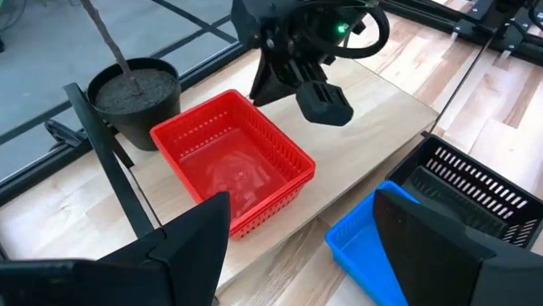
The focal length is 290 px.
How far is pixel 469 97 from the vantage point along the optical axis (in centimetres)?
52.1

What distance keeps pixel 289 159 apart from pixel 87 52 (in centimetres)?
230.3

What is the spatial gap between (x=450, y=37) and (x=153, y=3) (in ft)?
8.168

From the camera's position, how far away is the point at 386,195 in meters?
0.098

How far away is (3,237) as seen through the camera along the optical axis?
370 mm

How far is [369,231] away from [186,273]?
33.7 centimetres

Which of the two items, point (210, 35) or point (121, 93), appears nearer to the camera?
point (121, 93)

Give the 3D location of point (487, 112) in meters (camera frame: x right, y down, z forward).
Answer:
(0.382, -0.072, 0.497)

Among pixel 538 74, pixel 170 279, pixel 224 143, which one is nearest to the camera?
pixel 170 279

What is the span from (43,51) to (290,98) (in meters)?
2.405

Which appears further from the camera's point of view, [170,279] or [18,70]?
[18,70]

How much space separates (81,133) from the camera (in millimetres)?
454

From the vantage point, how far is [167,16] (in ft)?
7.567

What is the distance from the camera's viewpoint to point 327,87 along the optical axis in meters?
0.261

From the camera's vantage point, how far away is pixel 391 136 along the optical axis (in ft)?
1.347

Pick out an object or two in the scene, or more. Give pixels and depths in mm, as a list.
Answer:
- red basket (233, 160): 360 mm

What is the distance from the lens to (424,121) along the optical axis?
426 millimetres

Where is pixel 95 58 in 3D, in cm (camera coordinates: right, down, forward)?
(-123.5, -66.4, 201.1)
